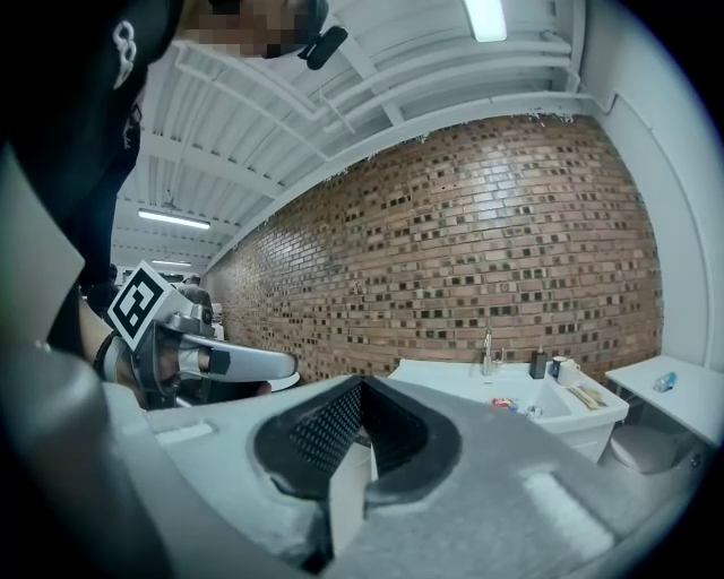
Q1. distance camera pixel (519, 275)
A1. Somewhere near 0.73 m.

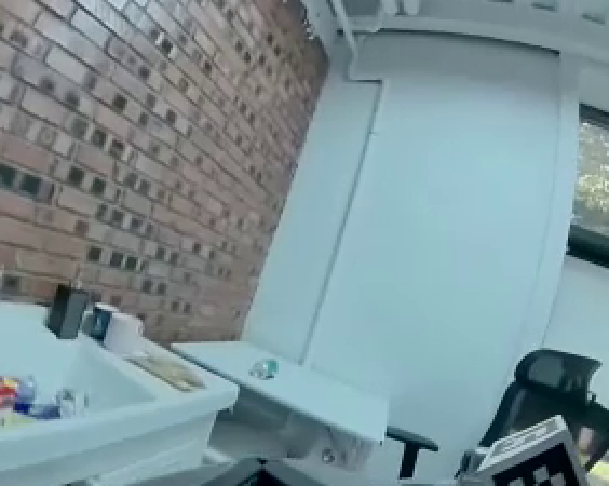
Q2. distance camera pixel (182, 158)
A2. Somewhere near 1.09 m.

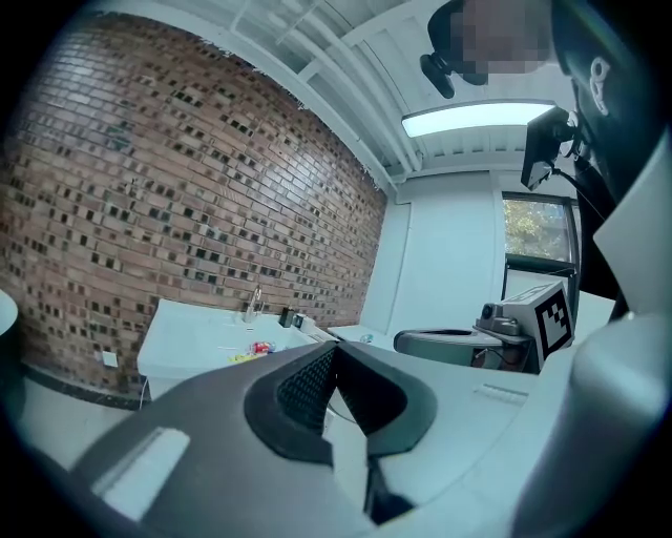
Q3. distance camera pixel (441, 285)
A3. Somewhere near 1.45 m.

